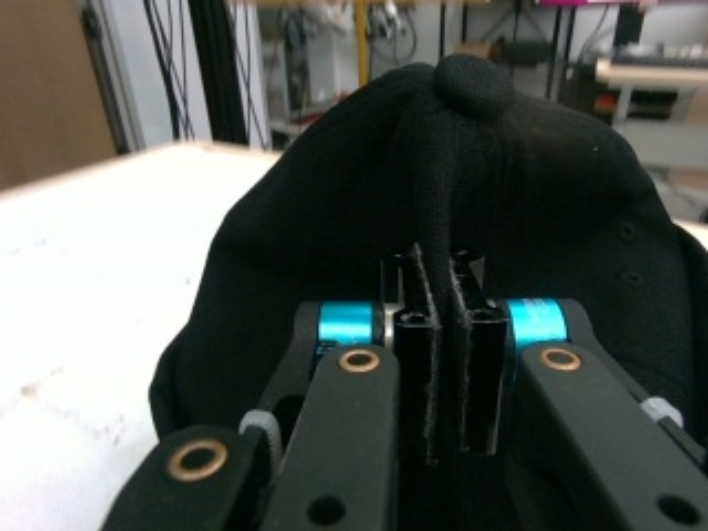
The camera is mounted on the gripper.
**Question:** How far back from the lens is the point at (136, 36) (inches)? Reply in plain English.
**Answer:** Close to 69.6 inches.

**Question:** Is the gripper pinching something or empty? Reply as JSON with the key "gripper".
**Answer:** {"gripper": "pinching something"}

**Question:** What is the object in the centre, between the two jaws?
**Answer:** A black cap

**Question:** the point at (69, 58) further from lens than the black cap seen at (527, 209)
Yes or no?
**Answer:** Yes

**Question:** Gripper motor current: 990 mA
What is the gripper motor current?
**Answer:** The gripper motor current is 990 mA.

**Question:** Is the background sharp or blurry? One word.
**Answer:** Blurry

**Question:** please estimate depth for the point at (127, 171)
(in inches) Reply in plain English.
**Answer:** It's roughly 23.4 inches from the lens.

